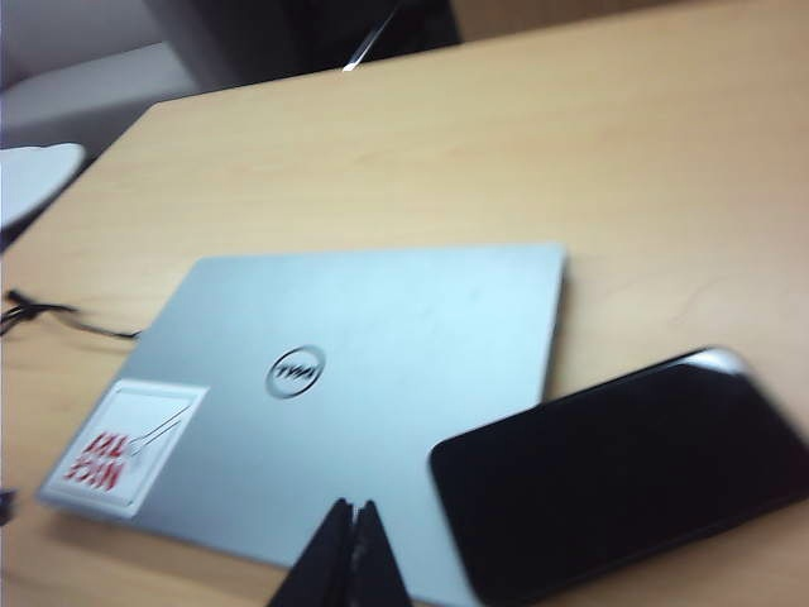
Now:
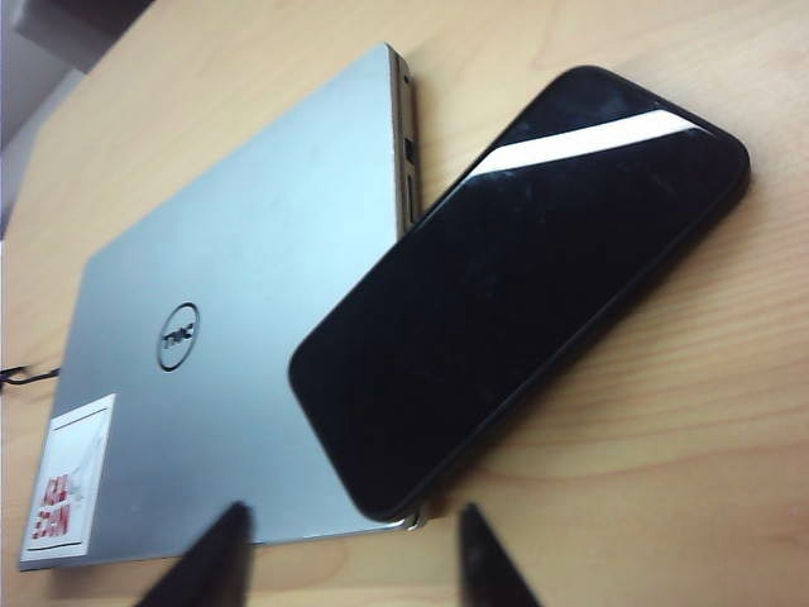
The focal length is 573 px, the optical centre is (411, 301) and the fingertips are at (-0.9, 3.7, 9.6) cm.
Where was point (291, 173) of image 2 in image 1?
[446, 298]
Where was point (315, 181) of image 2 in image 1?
[469, 316]
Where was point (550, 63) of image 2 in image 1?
[684, 328]
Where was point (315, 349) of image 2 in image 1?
[461, 449]
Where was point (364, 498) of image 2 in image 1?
[483, 589]
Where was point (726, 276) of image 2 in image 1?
[777, 542]
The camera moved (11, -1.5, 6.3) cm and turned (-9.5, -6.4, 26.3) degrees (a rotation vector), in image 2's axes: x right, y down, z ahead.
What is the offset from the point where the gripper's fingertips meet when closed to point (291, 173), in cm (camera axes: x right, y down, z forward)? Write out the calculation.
In image 1: (446, 298)
Lens distortion: small
Without the rotation = (446, 298) rotated by (9.5, 6.4, -26.3) degrees = (483, 174)
Parallax in x = 483 - 291 = 192 px
Pixels from centre = 483 - 411 = 72 px
Depth = (focal length * move right - pixels from centre * move ahead) / parallax = (573 * 11 - 72 * 6.3) / 192 = (6303 - 453.6) / 192 = 5849.4 / 192 = 30.5 cm
Right of the camera = (x - centre x) * depth / focal length = (291 - 411) * 30.5 / 573 = -6.4 cm
Down from the camera = (y - centre y) * depth / focal length = (173 - 301) * 30.5 / 573 = -6.8 cm
Offset = (right, down, depth) - fingertips = (-6.4, -6.8, 30.5) - (-0.9, 3.7, 9.6) = (-5.5, -10.5, 20.9) cm
Is that point where the fingertips would close? no
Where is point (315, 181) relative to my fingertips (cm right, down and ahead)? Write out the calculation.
In image 1: (469, 316)
Lens distortion: small
Without the rotation = (469, 316) rotated by (9.5, 6.4, -26.3) degrees = (513, 180)
Parallax in x = 513 - 315 = 198 px
Pixels from centre = 513 - 411 = 102 px
Depth = (focal length * move right - pixels from centre * move ahead) / parallax = (573 * 11 - 102 * 6.3) / 198 = (6303 - 642.6) / 198 = 5660.4 / 198 = 28.6 cm
Right of the camera = (x - centre x) * depth / focal length = (315 - 411) * 28.6 / 573 = -4.8 cm
Down from the camera = (y - centre y) * depth / focal length = (181 - 301) * 28.6 / 573 = -6.0 cm
Offset = (right, down, depth) - fingertips = (-4.8, -6.0, 28.6) - (-0.9, 3.7, 9.6) = (-3.9, -9.7, 19.0) cm
Is that point where the fingertips would close? no
